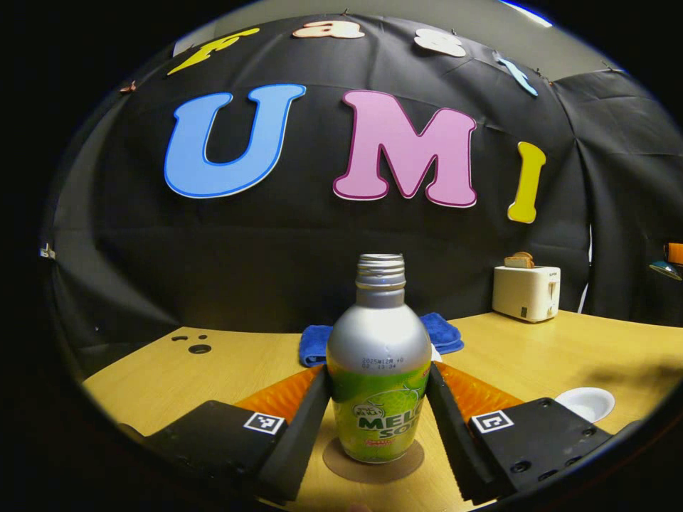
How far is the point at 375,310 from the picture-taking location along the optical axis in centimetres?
10.8

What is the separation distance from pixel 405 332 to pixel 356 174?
0.395 m

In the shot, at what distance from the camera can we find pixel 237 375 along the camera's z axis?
29.5cm

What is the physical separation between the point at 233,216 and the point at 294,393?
1.383 ft

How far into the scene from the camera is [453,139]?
424 millimetres

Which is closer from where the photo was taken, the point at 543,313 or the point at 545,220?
the point at 543,313

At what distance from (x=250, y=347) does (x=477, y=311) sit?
575 millimetres

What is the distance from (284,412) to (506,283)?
0.624m

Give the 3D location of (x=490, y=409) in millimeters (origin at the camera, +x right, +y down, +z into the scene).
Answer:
(63, 79, 63)

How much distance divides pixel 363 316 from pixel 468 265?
0.493m

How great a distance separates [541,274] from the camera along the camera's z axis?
1.282 ft

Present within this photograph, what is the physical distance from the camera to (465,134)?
424 mm

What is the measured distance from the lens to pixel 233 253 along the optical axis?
44.0cm

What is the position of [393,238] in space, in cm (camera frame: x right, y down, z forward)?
(10.6, -4.1, 46.1)

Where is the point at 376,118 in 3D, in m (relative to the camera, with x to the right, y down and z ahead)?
(0.060, -0.339, 0.405)

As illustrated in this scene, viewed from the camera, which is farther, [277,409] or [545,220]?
[545,220]

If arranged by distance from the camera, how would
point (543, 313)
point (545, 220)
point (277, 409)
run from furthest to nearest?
point (545, 220) → point (543, 313) → point (277, 409)

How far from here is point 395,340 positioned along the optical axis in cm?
9.8

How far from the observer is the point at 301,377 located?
0.116m

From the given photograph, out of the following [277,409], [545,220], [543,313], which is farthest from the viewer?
[545,220]

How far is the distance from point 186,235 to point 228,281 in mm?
162

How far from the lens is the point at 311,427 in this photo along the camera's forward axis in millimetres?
80
